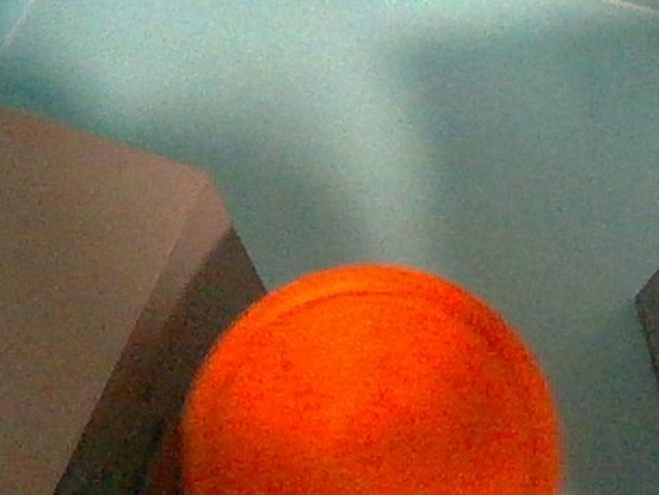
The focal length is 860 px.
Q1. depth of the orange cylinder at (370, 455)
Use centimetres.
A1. Roughly 10.4 cm from the viewpoint.

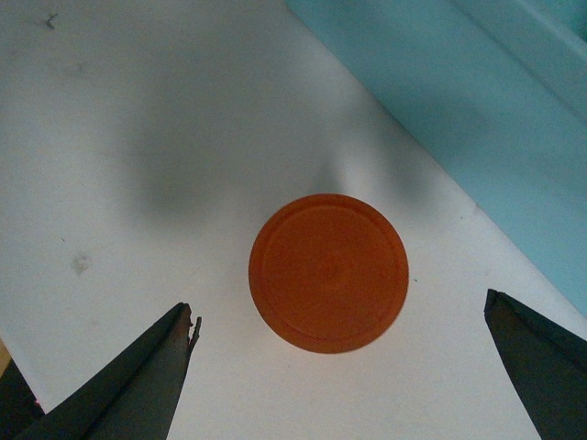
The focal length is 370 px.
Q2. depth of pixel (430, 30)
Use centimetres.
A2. Roughly 13.1 cm from the viewpoint.

